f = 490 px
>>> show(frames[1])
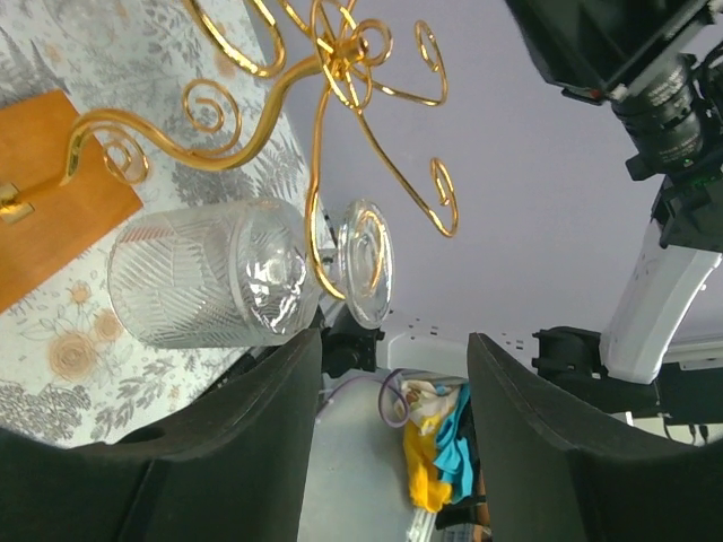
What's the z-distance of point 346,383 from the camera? About 32.0 in
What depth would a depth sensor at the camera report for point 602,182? About 29.4 in
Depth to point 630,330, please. About 18.0 in
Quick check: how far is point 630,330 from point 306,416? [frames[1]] About 17.3 in
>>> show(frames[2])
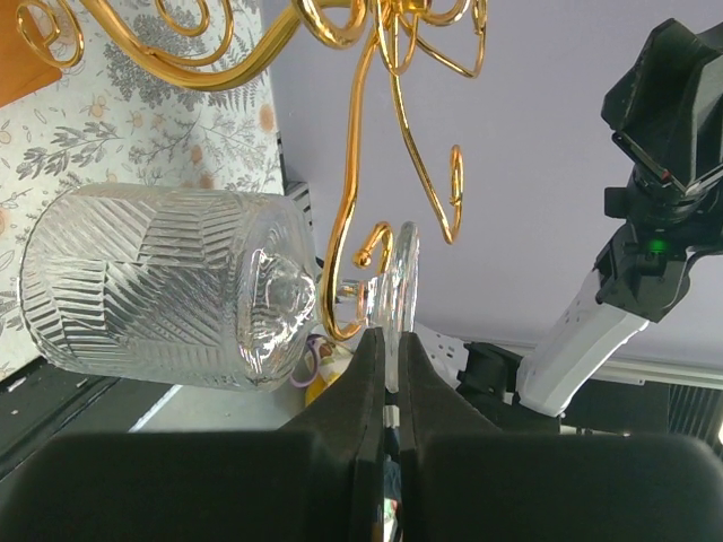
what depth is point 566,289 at About 32.0 in
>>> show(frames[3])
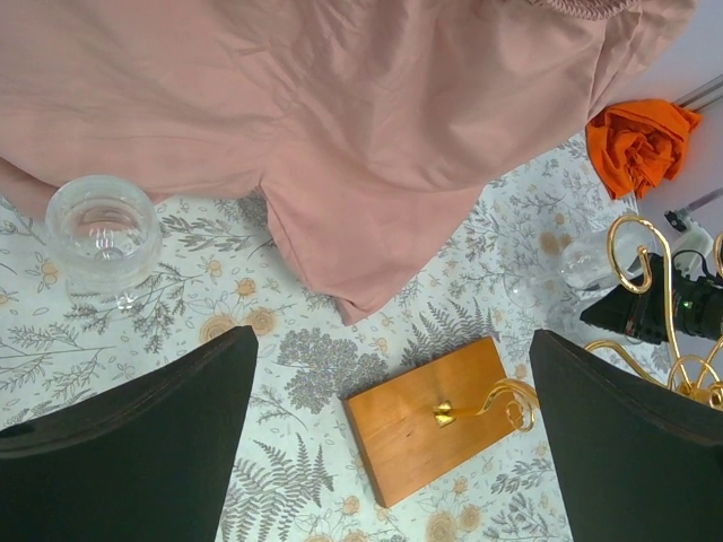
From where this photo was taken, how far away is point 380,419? About 20.5 in
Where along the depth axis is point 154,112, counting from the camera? About 15.8 in
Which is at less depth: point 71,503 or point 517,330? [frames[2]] Point 71,503
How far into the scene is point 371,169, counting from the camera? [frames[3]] About 19.1 in
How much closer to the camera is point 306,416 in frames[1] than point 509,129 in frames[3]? 11.8 in
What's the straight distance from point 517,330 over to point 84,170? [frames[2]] About 28.2 in
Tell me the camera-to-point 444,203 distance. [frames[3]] About 24.0 in
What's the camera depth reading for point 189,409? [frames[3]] About 4.1 in
